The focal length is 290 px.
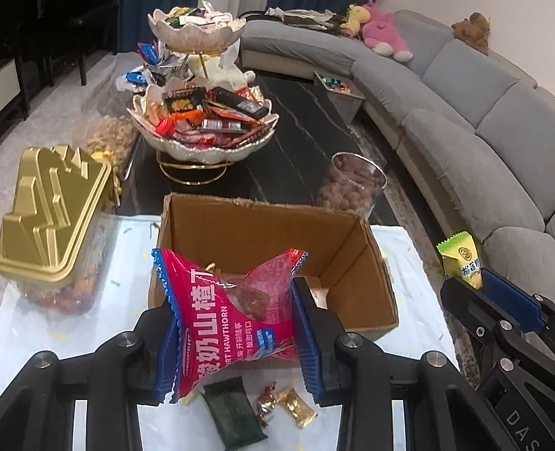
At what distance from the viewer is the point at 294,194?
1.897 feet

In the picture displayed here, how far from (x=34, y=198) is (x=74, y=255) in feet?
0.258

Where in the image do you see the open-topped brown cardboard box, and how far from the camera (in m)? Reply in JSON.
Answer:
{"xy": [242, 227], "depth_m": 0.339}

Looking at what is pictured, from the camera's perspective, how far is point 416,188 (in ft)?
4.752

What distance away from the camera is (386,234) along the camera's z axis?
554 mm

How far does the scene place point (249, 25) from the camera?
1.582 metres

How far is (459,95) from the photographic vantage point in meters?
1.457

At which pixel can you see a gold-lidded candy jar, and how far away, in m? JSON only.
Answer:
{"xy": [51, 215], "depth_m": 0.252}

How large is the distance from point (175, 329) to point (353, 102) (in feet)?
5.871

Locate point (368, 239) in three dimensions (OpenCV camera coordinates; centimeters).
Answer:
(10.7, 1.7, 33.2)

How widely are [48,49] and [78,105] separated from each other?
0.477 m

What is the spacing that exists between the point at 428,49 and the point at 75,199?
2.373 metres

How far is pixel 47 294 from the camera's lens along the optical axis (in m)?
0.264

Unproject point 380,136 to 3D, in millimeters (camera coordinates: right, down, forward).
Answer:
(619, -512, 1601)

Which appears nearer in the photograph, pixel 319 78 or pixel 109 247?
pixel 109 247

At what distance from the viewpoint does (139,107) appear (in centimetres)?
46.3

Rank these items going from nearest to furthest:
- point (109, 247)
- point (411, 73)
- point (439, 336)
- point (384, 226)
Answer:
point (109, 247)
point (439, 336)
point (384, 226)
point (411, 73)

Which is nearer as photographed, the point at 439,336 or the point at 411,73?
the point at 439,336

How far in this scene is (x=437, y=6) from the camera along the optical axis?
1.731 m
